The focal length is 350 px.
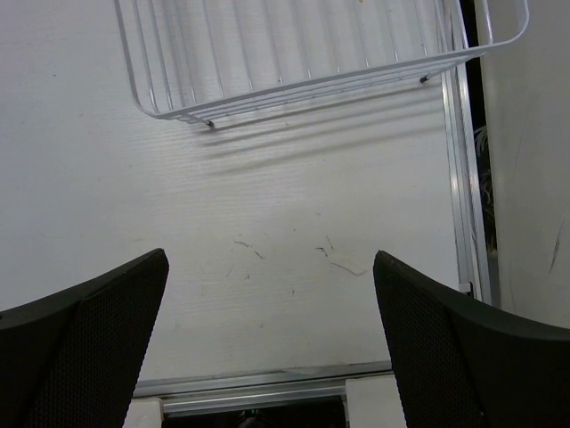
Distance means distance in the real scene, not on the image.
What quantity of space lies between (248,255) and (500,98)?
0.32 metres

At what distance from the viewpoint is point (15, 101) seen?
38.1 centimetres

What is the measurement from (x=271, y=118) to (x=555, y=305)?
1.098ft

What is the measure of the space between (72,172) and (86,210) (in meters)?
0.04

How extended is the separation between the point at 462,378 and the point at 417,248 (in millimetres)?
321

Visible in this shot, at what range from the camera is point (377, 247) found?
37.9 centimetres

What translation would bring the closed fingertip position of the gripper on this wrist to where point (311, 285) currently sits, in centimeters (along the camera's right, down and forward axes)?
(3.5, 5.6, 23.1)

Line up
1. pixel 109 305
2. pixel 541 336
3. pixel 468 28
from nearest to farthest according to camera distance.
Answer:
pixel 541 336
pixel 109 305
pixel 468 28

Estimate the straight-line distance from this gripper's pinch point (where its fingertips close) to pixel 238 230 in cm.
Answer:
23.6

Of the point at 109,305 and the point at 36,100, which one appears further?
the point at 36,100

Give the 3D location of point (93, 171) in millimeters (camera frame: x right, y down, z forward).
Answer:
(-211, -52, 381)

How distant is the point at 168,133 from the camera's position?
0.38 m

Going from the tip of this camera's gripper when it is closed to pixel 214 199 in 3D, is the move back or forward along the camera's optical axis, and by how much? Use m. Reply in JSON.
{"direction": "forward", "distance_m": 0.231}

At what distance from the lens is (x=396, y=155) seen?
377 millimetres

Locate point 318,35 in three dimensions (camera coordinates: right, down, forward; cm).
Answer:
(3.6, -19.9, 37.5)

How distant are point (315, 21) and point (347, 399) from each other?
1.350ft

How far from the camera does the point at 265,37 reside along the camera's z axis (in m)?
0.38

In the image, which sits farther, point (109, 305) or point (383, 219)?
point (383, 219)

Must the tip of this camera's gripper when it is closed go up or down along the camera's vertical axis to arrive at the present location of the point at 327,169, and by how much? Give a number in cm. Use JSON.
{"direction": "up", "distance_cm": 7.0}

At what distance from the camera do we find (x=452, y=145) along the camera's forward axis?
378mm

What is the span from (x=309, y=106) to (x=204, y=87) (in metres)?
0.12

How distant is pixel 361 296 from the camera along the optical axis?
1.248ft

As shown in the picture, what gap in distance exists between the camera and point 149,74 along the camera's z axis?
0.38 metres

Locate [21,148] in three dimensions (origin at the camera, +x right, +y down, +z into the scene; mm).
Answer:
(-292, -78, 382)

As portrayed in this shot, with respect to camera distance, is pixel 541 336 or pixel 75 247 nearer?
pixel 541 336

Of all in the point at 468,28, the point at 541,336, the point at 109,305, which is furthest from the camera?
the point at 468,28

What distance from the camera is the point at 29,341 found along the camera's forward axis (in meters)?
0.07
